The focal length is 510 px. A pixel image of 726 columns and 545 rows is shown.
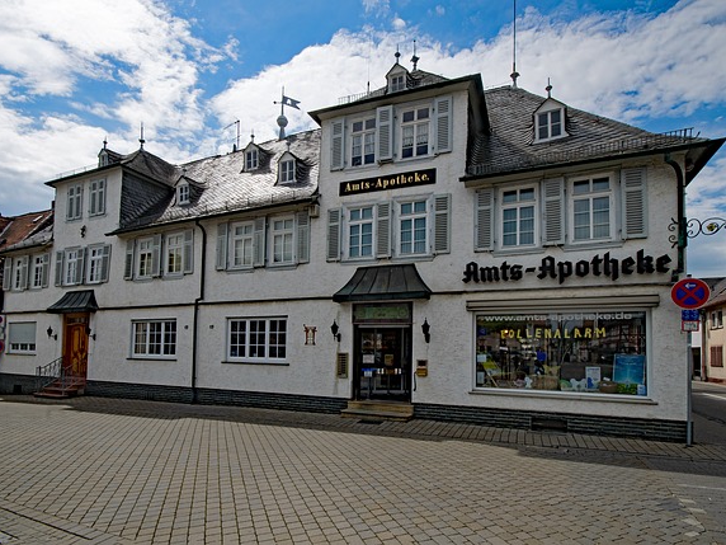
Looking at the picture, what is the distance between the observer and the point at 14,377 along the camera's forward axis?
2386 centimetres

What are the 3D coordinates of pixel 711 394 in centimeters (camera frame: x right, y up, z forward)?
(1730, -605, 2525)

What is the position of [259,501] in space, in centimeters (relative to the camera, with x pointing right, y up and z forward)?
(-136, -299, 664)

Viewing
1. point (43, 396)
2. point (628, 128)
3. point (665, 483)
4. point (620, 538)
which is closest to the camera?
point (620, 538)

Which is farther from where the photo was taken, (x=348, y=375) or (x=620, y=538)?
(x=348, y=375)

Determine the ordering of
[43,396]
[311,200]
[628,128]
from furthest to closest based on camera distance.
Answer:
[43,396] → [311,200] → [628,128]

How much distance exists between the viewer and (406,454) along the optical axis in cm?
960

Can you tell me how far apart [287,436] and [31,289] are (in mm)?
19046

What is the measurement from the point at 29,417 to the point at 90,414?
1.57 metres

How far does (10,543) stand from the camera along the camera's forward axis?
5.37 meters

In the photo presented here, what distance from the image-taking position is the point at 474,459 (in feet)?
30.3

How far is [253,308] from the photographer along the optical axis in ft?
54.7

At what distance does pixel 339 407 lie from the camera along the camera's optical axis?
14.6 m

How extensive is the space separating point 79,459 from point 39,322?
1728 centimetres

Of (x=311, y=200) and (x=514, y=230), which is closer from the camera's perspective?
(x=514, y=230)

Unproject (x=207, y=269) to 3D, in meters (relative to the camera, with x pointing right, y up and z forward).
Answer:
(-5.48, 0.09, 17.84)

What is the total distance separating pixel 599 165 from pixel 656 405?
554 cm

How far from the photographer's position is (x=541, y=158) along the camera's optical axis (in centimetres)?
1282

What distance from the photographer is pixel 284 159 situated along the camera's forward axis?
1805cm

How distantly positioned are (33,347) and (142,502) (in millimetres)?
20998

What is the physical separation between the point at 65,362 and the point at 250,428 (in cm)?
1400

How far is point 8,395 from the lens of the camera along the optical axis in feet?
75.4

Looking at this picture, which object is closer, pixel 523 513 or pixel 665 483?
pixel 523 513
